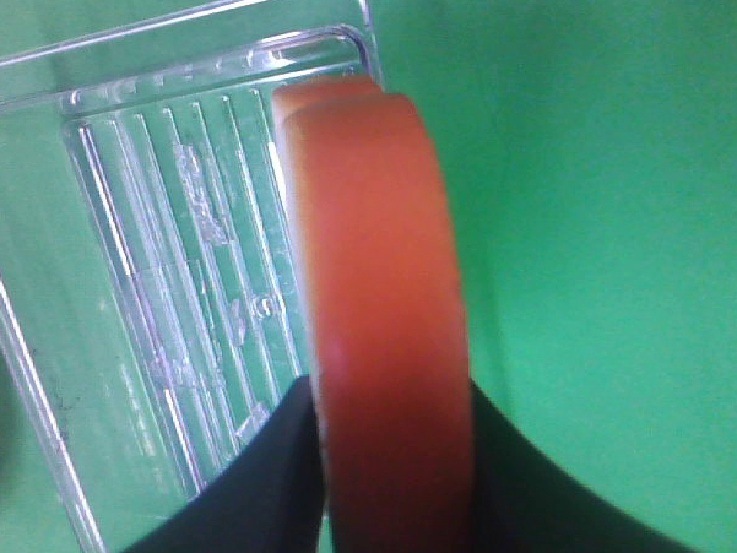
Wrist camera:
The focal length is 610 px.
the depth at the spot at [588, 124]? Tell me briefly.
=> Seen from the camera, the spot at [588, 124] lies at a depth of 18.6 cm.
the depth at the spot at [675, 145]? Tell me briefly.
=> Seen from the camera, the spot at [675, 145] lies at a depth of 18.3 cm.
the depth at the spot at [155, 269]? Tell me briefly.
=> Seen from the camera, the spot at [155, 269] lies at a depth of 23.3 cm.
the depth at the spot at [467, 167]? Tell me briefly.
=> Seen from the camera, the spot at [467, 167] lies at a depth of 19.8 cm.
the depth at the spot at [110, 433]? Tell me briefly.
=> Seen from the camera, the spot at [110, 433] lies at a depth of 26.5 cm.
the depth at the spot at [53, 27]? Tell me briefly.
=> Seen from the camera, the spot at [53, 27] lies at a depth of 21.1 cm.
